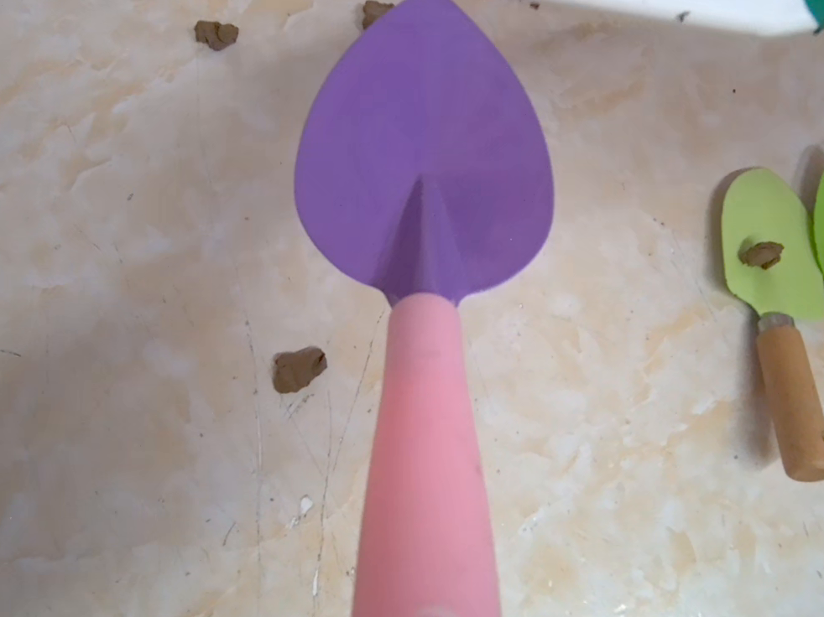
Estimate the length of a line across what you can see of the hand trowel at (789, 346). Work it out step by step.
Real size ~ 18.6 cm
Edges: (748, 170), (821, 479)
Size in the image = sqrt((821 - 748)**2 + (479 - 170)**2) = 318 px
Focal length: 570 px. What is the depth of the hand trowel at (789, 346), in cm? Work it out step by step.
Depth = focal length * real size / size in the image = 570 * 18.6 / 318 = 33.3 cm
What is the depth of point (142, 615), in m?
0.241
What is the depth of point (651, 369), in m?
0.318
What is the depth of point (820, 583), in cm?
29.9
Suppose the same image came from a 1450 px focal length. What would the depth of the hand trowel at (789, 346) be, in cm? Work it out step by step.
Depth = focal length * real size / size in the image = 1450 * 18.6 / 318 = 84.8 cm
